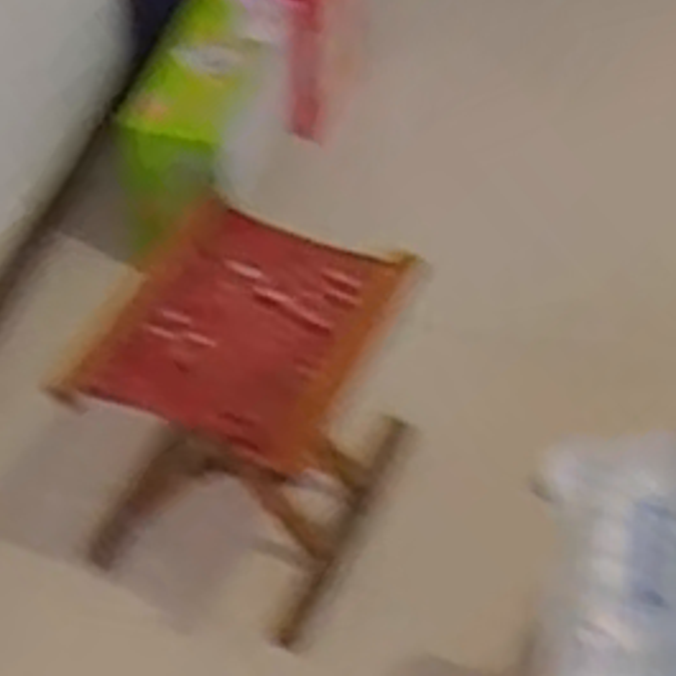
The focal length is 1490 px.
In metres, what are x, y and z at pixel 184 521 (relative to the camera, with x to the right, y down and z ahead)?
(-0.174, 0.207, 1.693)

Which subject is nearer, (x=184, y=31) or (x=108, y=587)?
(x=108, y=587)

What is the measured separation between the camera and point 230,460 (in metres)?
1.442

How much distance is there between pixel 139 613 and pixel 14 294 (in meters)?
0.535

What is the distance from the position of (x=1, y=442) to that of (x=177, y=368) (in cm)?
40.3

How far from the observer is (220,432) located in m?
1.420

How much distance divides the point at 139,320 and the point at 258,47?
0.534m

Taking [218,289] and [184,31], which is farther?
[184,31]

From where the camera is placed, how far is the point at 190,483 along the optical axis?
169.7 cm

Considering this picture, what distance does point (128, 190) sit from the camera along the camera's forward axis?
196.7 centimetres

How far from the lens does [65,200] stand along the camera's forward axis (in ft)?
6.715

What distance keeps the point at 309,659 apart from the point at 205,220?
48.3 centimetres

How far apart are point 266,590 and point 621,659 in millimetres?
631

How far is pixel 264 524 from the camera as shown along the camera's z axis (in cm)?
167.6

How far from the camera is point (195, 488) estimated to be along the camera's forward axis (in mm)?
1698

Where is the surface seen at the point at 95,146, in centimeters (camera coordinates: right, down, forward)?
(-33.8, -26.7, 204.7)

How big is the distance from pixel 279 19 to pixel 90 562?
2.523 feet

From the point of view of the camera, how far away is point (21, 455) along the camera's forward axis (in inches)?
68.29

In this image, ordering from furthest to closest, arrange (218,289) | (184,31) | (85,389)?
(184,31) > (218,289) > (85,389)

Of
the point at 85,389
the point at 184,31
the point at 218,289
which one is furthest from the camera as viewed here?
the point at 184,31

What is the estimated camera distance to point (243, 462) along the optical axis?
4.667 feet

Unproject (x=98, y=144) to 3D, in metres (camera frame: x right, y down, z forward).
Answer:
(-0.336, -0.271, 2.052)
